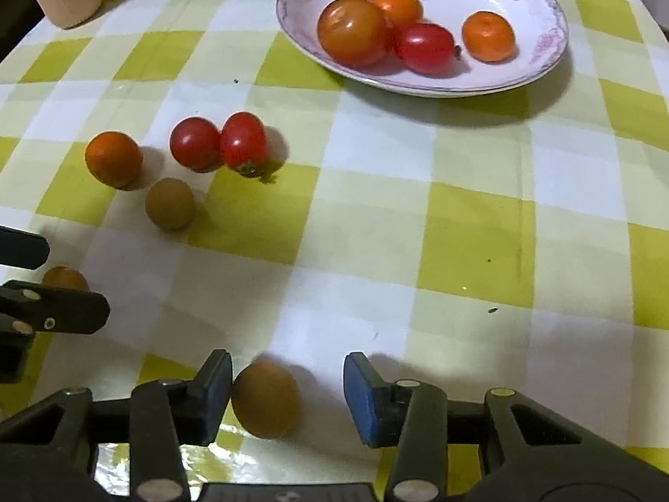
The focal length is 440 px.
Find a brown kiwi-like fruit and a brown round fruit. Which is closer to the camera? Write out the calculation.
Brown kiwi-like fruit: pixel (171, 201), depth: about 20.6 cm
Brown round fruit: pixel (265, 391), depth: about 13.6 cm
Depths: 13.6 < 20.6
Closer to the camera: brown round fruit
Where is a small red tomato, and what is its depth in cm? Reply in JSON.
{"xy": [193, 140], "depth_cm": 21.8}
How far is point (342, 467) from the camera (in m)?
0.159
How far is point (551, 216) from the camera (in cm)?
18.6
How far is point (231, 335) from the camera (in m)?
0.191
